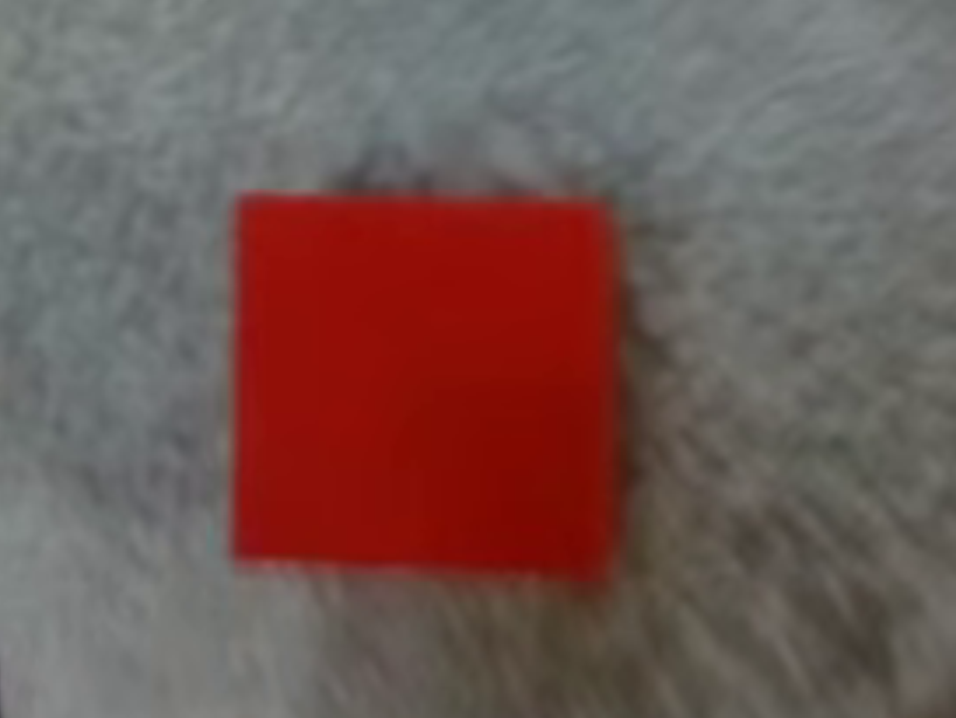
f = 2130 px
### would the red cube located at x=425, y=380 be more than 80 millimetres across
no

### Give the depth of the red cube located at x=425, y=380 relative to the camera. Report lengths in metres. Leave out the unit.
0.226

